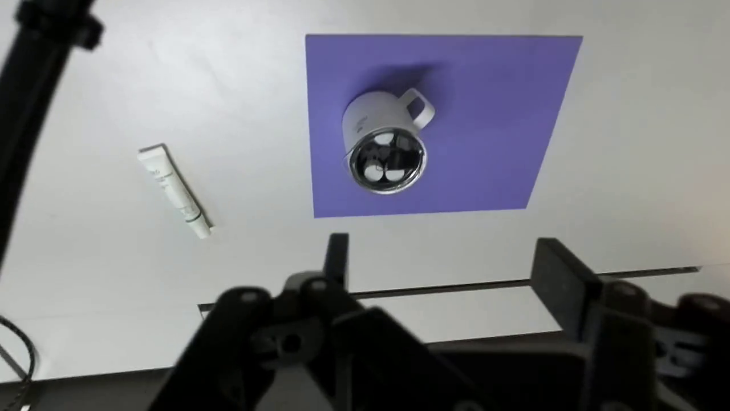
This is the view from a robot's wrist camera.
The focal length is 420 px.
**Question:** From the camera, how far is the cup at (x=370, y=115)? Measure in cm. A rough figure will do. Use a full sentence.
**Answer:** From the viewpoint of this photo, the cup at (x=370, y=115) is 45cm away.

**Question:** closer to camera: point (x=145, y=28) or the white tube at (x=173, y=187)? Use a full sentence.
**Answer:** Depth-wise, of point (x=145, y=28) and the white tube at (x=173, y=187), the nearer is point (x=145, y=28).

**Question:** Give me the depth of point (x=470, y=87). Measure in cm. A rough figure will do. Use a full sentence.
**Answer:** Point (x=470, y=87) has a depth from the camera of 52cm.

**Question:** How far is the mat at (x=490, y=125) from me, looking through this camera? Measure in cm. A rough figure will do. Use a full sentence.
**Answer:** The depth of the mat at (x=490, y=125) is 55cm.

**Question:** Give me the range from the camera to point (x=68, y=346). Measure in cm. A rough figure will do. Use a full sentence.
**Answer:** The estimated depth of point (x=68, y=346) from the camera is 72cm.

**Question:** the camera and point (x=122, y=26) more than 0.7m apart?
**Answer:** No

